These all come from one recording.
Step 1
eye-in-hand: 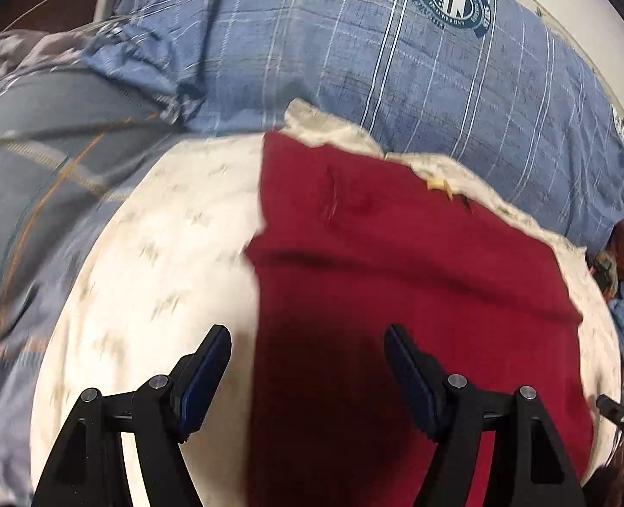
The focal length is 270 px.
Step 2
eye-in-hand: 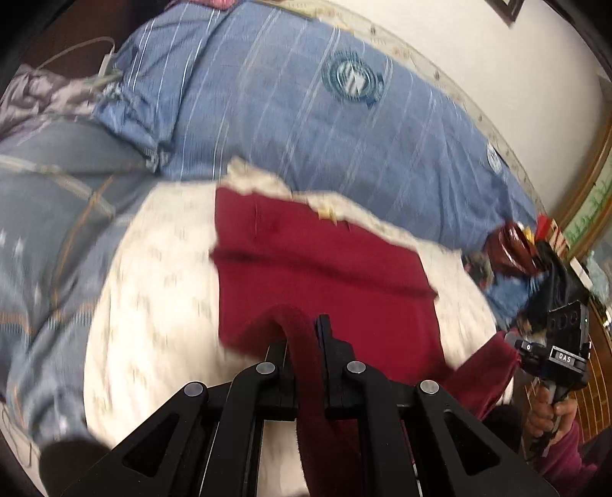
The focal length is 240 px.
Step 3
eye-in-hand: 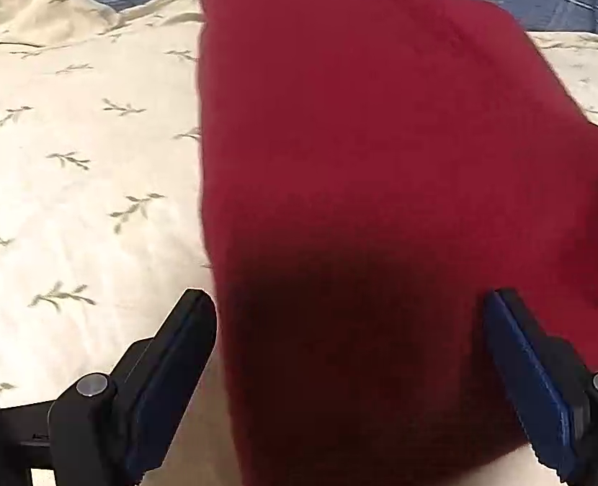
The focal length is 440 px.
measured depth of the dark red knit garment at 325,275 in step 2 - 15.1 in
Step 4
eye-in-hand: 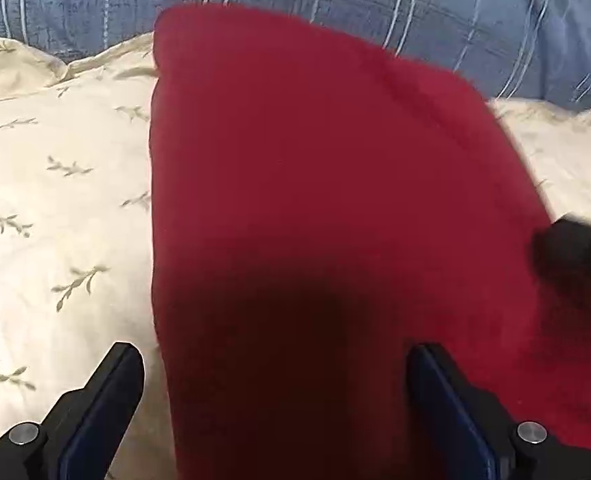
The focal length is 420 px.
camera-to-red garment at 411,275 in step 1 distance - 7.7 in
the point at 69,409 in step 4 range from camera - 3.2 in
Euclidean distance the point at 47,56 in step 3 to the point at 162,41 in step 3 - 3.3 in
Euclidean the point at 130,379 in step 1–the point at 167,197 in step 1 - 6.4 in
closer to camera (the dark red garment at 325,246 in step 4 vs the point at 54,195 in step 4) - the dark red garment at 325,246 in step 4
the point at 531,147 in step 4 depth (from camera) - 13.6 in
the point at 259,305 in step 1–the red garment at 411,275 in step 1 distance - 4.6 in
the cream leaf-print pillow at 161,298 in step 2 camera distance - 9.7 in
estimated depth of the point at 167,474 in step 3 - 5.1 in
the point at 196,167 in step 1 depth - 9.8 in
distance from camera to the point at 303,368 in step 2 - 3.3 in
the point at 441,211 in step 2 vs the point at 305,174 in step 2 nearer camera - the point at 305,174 in step 2
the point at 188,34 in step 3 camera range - 10.7 in
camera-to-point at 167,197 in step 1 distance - 8.4 in
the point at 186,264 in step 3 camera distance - 6.8 in
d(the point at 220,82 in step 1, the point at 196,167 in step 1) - 6.6 in
